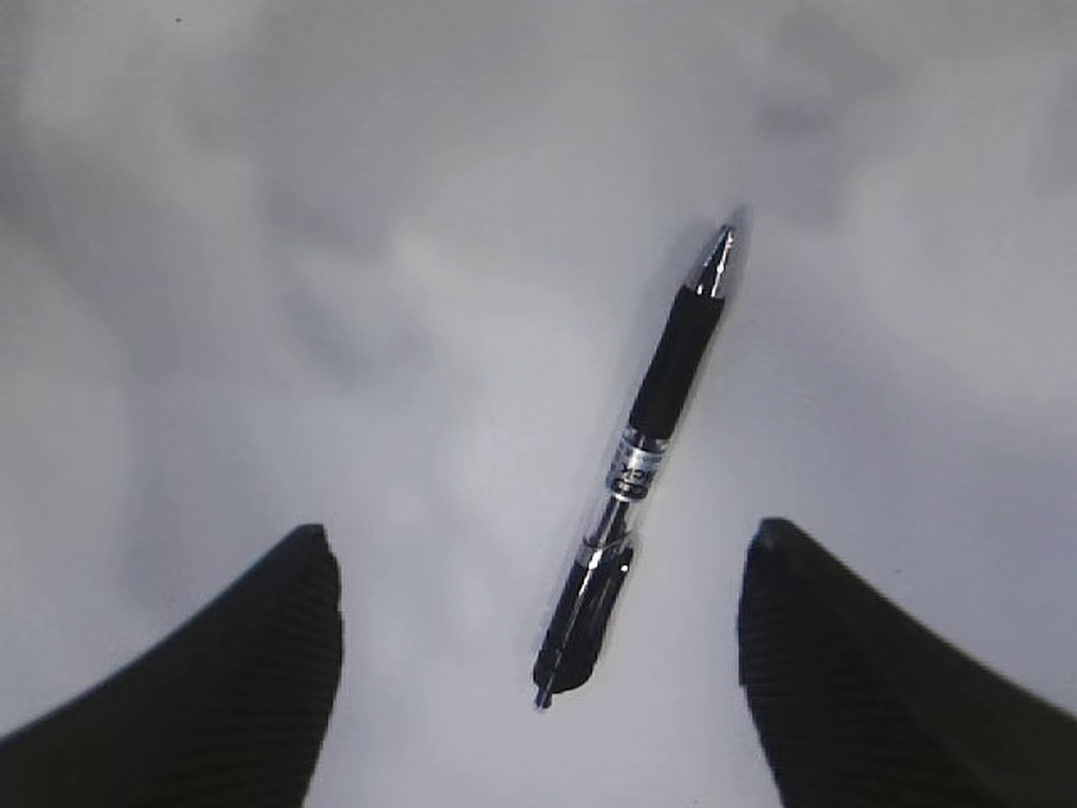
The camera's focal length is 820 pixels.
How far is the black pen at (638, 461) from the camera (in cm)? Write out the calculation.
Actual size ≈ 1.1 cm
Edges: (615, 453), (656, 468)
Apparent size = √((656 − 615)² + (468 − 453)²) = 44 px
Depth = focal length × actual size ÷ apparent size = 820 × 1.1 ÷ 44 = 20.5 cm
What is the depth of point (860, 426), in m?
0.199
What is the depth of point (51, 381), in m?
0.270
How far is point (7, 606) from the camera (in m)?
0.309
